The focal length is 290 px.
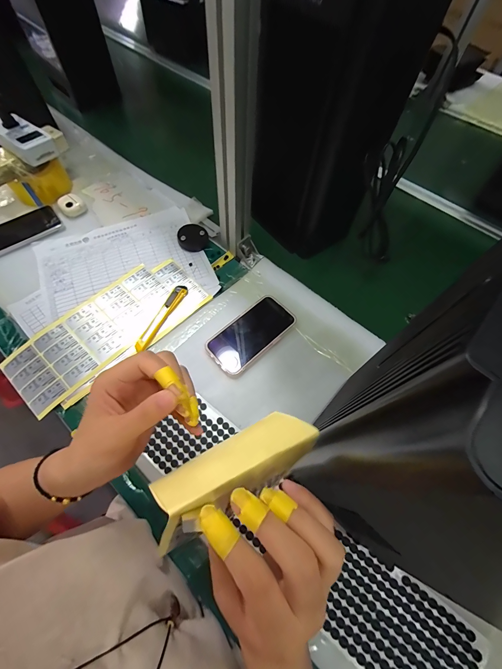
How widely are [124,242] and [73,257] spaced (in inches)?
3.77

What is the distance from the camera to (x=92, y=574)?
22.4 cm

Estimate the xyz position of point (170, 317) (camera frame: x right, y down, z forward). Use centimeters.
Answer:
(-14.0, -2.9, 49.6)

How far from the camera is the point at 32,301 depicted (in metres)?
0.49

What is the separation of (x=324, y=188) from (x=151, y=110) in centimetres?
75.4

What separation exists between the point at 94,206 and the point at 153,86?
528 millimetres

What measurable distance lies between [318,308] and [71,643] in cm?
47.5

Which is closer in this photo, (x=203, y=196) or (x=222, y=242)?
(x=222, y=242)

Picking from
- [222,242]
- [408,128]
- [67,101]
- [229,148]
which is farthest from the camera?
[408,128]

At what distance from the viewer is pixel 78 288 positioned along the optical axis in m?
0.51

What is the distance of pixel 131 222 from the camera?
22.84 inches

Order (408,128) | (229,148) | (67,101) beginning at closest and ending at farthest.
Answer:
1. (229,148)
2. (67,101)
3. (408,128)

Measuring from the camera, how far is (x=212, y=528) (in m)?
0.16

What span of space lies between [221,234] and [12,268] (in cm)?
39.3

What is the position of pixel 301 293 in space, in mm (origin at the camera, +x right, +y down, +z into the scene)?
(91, -74, 515)

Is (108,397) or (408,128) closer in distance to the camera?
(108,397)

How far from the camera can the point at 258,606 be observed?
14.6 cm

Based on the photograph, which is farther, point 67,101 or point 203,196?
point 203,196

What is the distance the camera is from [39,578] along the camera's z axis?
7.85 inches

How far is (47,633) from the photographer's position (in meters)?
0.18

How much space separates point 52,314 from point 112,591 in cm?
41.5

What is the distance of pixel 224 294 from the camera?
0.52 m

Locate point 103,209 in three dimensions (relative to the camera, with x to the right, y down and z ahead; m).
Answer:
(-0.306, -0.260, 0.595)
